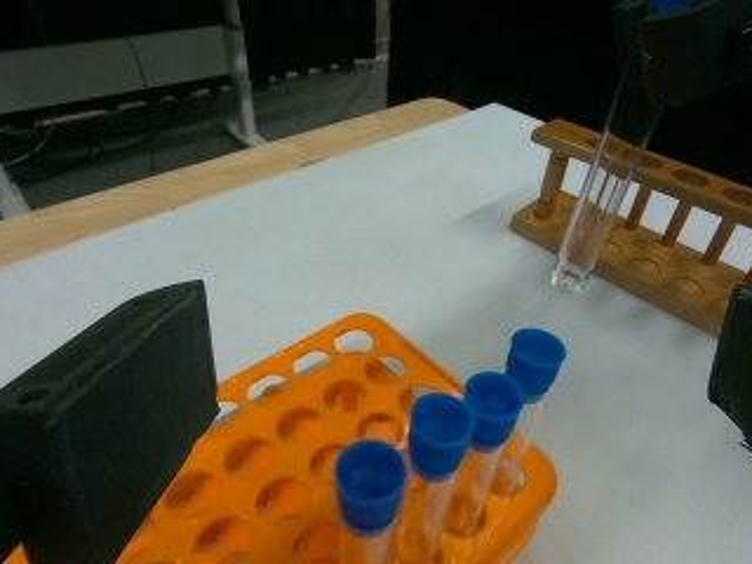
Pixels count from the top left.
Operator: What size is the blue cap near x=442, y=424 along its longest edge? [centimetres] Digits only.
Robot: 2.1
